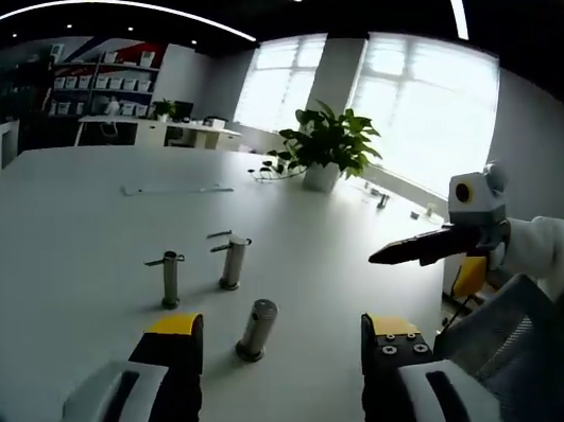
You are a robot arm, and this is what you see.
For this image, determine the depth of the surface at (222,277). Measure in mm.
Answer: It's 253 mm away.
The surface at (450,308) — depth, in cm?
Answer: 162.9 cm.
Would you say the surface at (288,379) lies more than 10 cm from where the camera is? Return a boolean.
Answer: true
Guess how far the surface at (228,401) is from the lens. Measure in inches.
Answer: I'd estimate 4.9 in.
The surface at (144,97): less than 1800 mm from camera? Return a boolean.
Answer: false
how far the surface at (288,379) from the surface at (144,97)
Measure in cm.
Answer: Somewhere around 571.3 cm.
